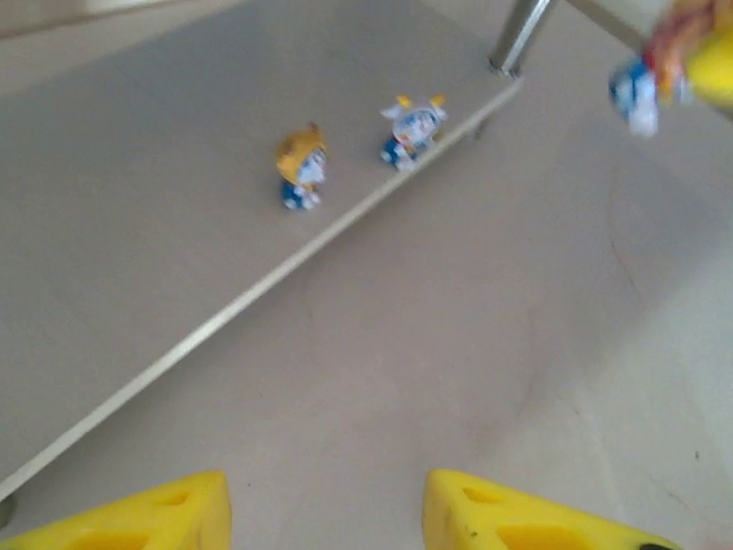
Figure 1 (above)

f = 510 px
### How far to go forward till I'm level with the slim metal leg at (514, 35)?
14.7 inches

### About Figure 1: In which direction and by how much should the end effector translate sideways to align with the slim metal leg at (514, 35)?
Right: 5.8 inches

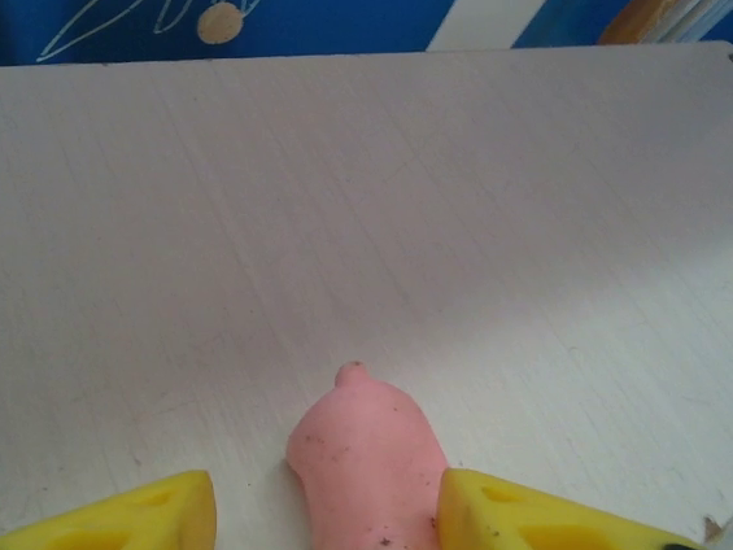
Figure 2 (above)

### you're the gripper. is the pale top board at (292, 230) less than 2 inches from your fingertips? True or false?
False

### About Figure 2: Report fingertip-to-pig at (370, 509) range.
0.3 inches

